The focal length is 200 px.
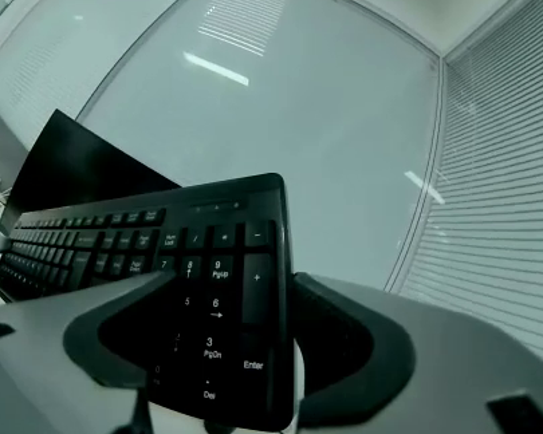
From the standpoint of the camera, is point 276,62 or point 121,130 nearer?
point 121,130

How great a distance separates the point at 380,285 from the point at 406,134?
545mm

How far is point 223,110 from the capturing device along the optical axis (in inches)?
22.55

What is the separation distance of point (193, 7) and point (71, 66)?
60.2 centimetres

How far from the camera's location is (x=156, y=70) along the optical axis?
530 millimetres

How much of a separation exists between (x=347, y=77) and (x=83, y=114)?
1.003 meters

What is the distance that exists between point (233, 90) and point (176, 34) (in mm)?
381

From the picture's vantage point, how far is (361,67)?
0.646m

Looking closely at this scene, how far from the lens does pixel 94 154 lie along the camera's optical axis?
0.335 m

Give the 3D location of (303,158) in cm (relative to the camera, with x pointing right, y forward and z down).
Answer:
(10.3, 61.2, -17.7)

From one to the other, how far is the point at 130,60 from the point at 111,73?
89 millimetres

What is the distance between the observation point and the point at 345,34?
2.095 feet

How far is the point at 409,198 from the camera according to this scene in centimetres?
67.3

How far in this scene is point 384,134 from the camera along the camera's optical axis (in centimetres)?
65.7

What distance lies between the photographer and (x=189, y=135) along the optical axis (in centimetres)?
55.9

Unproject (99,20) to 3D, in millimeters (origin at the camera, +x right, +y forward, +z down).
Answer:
(-764, 446, -880)

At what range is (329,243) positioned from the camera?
630 mm

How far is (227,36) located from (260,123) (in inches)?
15.83

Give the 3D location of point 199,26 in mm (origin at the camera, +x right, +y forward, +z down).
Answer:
(-262, 548, -749)
